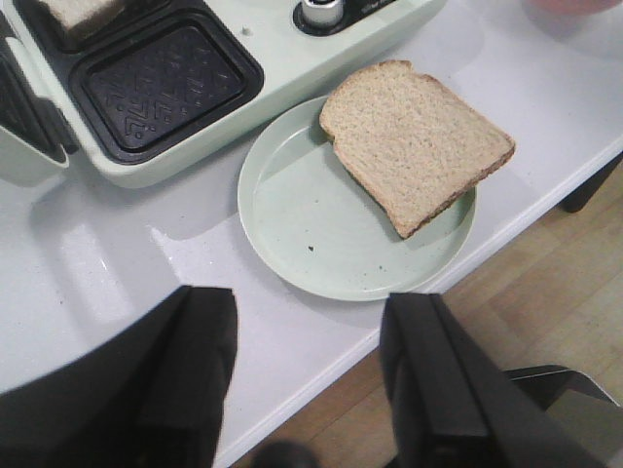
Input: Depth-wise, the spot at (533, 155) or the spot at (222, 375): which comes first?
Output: The spot at (222, 375) is closest.
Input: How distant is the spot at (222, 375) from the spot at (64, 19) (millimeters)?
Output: roughly 402 millimeters
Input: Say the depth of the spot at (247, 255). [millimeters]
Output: Close to 379 millimeters.
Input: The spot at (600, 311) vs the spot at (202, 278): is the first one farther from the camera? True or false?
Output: true
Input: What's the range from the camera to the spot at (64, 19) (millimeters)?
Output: Depth: 399 millimeters.
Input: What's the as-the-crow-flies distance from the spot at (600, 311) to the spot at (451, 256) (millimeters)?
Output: I'd say 909 millimeters.
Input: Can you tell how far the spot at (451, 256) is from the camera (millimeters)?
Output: About 353 millimeters from the camera.
